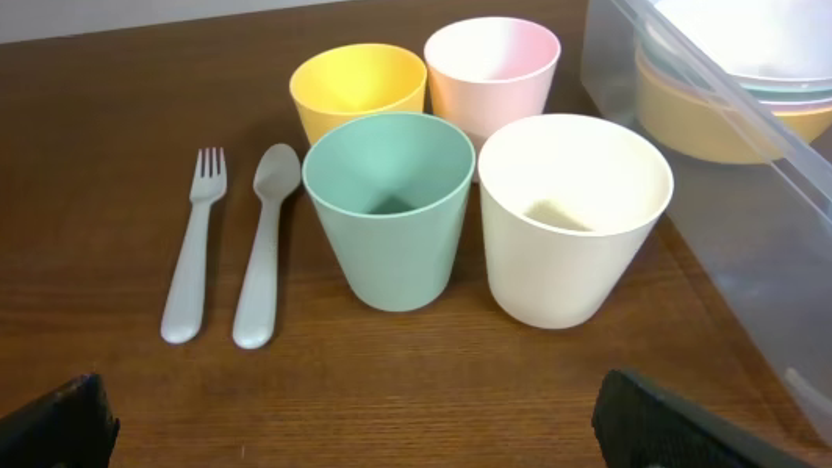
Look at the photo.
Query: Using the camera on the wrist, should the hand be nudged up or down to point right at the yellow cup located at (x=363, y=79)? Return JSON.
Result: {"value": "up"}
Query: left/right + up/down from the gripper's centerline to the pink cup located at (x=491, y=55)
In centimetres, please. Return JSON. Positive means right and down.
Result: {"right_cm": 8.4, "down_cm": -2.4}
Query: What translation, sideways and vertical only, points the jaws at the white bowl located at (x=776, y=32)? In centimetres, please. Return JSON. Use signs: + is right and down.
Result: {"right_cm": 27.0, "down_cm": -3.8}
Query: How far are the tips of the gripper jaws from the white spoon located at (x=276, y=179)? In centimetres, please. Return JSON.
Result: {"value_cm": 27.1}
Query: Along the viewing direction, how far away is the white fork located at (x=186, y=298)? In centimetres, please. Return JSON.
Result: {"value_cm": 29.0}
